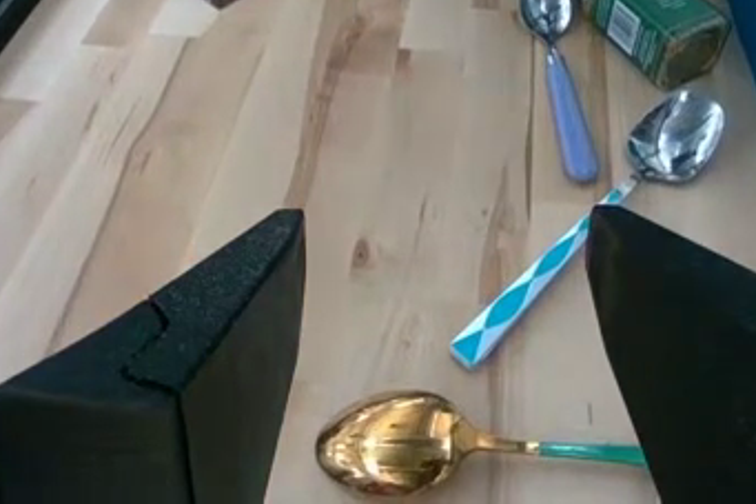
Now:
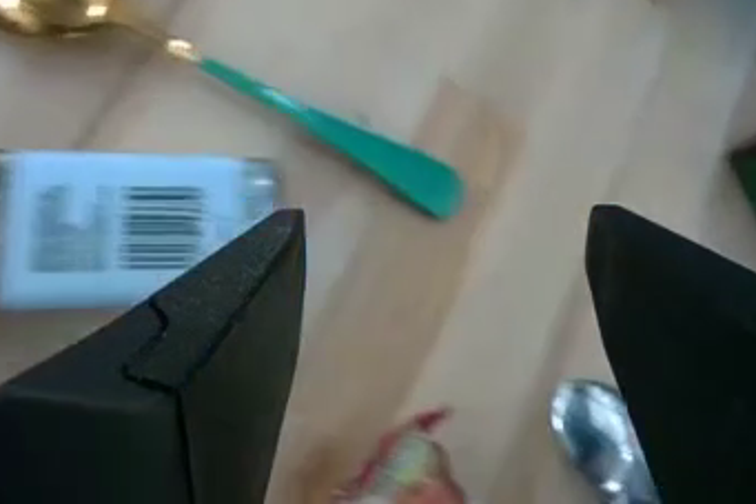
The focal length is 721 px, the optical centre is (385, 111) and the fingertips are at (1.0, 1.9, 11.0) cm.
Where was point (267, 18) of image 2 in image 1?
[566, 389]
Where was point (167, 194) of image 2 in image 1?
out of view
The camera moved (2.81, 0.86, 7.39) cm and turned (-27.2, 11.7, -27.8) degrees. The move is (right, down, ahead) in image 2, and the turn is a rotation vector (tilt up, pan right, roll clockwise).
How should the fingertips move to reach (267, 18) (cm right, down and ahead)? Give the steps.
Same point in image 1: (566, 389)
Lens distortion: small
Without the rotation = (566, 389) rotated by (27.2, -11.7, 27.8) degrees = (353, 57)
Shift in x = 353 − 267 = 86 px
Pixels from centre = 353 − 385 = -32 px
Depth = (focal length × move right − pixels from centre × move ahead) / shift = (721 × 2.81 − (-32) × 7.39) / 86 = (2026.01 − (-236.48)) / 86 = 2262.49 / 86 = 26.3 cm
Right of the camera = (x − centre x) × depth / focal length = (267 − 385) × 26.3 / 721 = -4.3 cm
Down from the camera = (y − centre y) × depth / focal length = (18 − 111) × 26.3 / 721 = -3.4 cm
Offset = (right, down, depth) − fingertips = (-4.3, -3.4, 26.3) − (1.0, 1.9, 11.0) = (-5.3, -5.3, 15.3) cm
Between the fingers? no
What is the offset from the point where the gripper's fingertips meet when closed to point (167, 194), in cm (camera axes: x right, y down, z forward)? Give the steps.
Same point in image 1: out of view, so can't triangulate
Depth by eye ≈ 19.9 cm
Right of the camera = (x − centre x) × depth / focal length = (167 − 385) × 19.9 / 721 = -6.0 cm
Down from the camera = (y − centre y) × depth / focal length = (194 − 111) × 19.9 / 721 = 2.3 cm
Offset = (right, down, depth) − fingertips = (-6.0, 2.3, 19.9) − (1.0, 1.9, 11.0) = (-7.0, 0.4, 8.9) cm
Between the fingers? no
